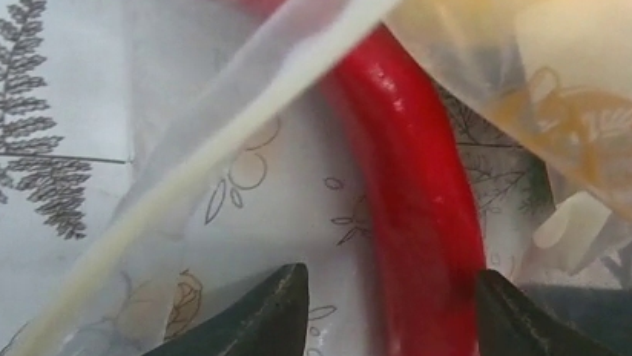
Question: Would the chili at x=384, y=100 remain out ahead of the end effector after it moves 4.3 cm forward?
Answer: no

